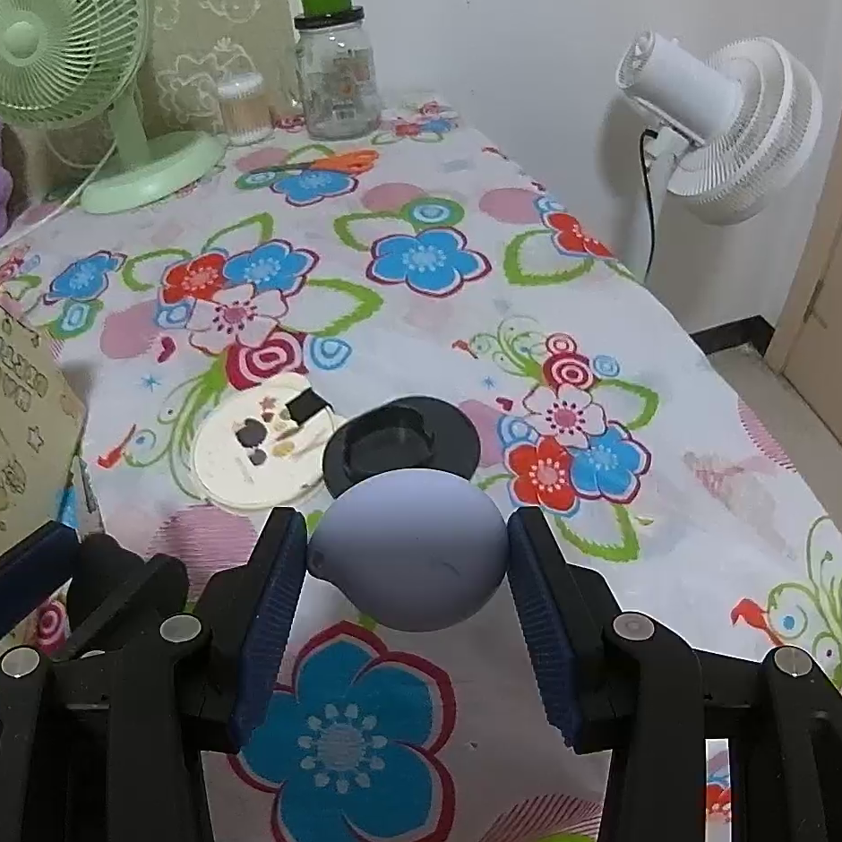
Of the two objects the white fan and the grey rubber bulb, which is shorter lengthwise in real life?
A: the white fan
B: the grey rubber bulb
B: the grey rubber bulb

Does sliding the white fan across to the grey rubber bulb bring it closer to the camera or take it farther from the camera?
A: closer
B: farther
A: closer

In the camera view, which way is the white fan from the grey rubber bulb: left or right?
A: right
B: left
A: right

Relative to the photo, should the grey rubber bulb be pushed down or up so it arrives at the white fan?
A: down
B: up
B: up

